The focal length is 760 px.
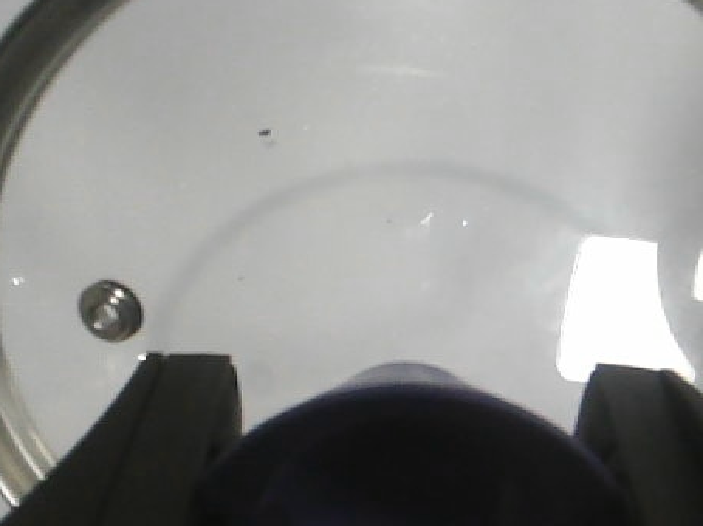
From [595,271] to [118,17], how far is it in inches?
6.24

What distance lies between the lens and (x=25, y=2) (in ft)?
0.71

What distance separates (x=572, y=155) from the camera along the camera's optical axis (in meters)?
0.23

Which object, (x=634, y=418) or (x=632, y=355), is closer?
(x=634, y=418)

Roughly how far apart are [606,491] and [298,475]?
0.122 feet

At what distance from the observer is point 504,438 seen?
0.09 meters

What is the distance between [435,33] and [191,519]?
0.17m

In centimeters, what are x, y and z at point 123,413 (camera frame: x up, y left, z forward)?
(-1.8, 2.8, 9.6)

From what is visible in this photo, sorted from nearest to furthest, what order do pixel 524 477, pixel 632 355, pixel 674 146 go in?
1. pixel 524 477
2. pixel 674 146
3. pixel 632 355

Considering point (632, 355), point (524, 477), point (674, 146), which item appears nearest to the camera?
point (524, 477)

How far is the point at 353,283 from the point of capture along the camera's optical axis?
240 millimetres

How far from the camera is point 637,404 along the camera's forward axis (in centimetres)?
10.0

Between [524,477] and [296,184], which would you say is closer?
[524,477]

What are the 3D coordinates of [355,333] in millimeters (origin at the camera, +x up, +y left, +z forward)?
(-23, -1, 245)

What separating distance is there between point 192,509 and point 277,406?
0.553 ft

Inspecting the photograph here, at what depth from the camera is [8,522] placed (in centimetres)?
7.9

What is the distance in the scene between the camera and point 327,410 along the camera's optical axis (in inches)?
3.55

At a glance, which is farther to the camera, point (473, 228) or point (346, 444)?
point (473, 228)

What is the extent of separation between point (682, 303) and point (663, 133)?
56 millimetres

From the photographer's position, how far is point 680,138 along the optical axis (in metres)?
0.22

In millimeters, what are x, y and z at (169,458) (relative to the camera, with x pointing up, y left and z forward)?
(-22, 21, 90)

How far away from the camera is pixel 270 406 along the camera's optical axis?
9.94 inches

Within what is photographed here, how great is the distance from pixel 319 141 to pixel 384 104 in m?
0.02
